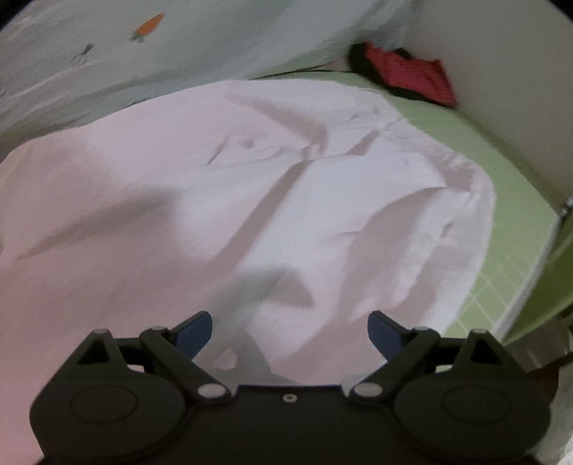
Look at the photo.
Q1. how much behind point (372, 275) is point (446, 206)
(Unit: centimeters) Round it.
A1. From the camera, point (446, 206) is more distant than point (372, 275) by 5cm.

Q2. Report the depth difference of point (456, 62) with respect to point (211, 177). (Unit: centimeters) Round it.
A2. Point (456, 62) is more remote from the camera than point (211, 177) by 30cm.

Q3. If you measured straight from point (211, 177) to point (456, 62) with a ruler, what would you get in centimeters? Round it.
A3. Point (456, 62) lies at a distance from point (211, 177) of about 85cm.

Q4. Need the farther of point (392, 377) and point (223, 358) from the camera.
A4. Measured from the camera, the farther of point (392, 377) and point (223, 358) is point (223, 358).

